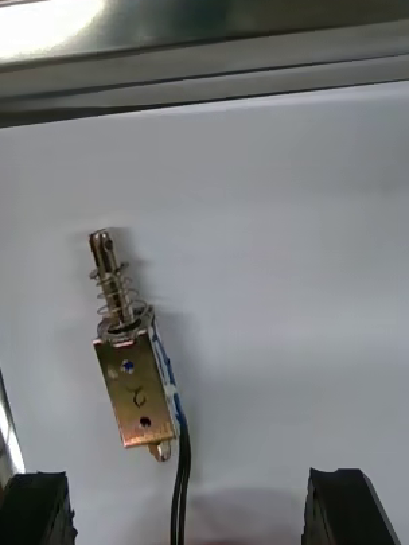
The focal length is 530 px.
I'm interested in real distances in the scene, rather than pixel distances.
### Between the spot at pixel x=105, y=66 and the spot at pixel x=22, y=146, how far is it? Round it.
Roughly 4 cm.

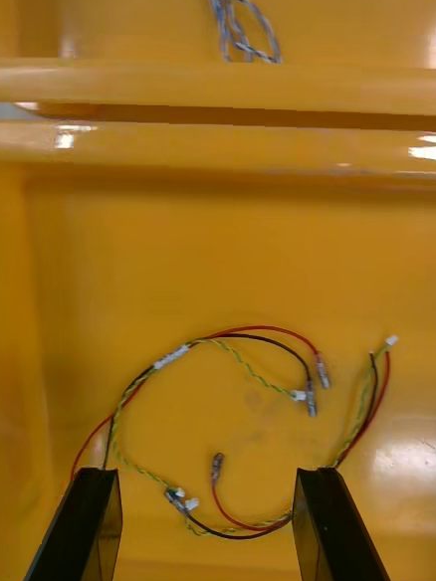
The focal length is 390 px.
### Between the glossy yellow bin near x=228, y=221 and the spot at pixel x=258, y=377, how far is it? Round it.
Roughly 9 cm.

